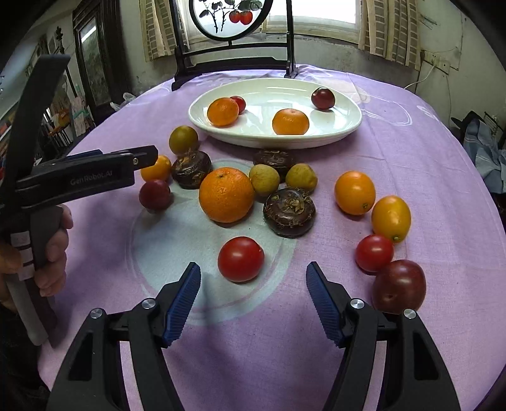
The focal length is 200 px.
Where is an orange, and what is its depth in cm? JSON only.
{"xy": [225, 193], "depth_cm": 14.1}
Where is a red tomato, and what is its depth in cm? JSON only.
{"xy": [241, 257], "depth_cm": 11.7}
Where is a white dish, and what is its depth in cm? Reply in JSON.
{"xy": [266, 96], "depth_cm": 31.5}
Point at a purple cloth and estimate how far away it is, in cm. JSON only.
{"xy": [266, 354], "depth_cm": 9.9}
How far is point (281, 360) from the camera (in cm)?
9.6
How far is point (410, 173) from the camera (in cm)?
18.3
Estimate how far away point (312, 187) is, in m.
0.166
